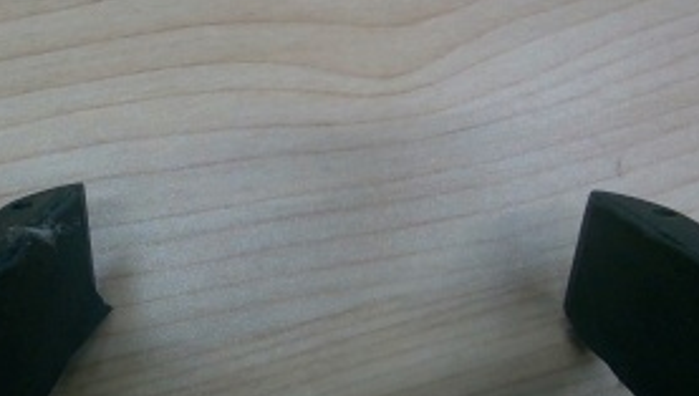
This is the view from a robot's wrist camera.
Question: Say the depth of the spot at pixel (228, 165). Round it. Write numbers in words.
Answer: eleven centimetres

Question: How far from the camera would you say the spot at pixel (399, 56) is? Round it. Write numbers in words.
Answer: thirteen centimetres

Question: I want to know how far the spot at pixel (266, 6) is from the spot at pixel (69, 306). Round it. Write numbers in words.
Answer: eight centimetres

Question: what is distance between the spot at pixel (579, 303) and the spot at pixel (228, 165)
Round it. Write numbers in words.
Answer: seven centimetres

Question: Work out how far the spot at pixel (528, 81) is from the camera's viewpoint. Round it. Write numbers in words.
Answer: thirteen centimetres

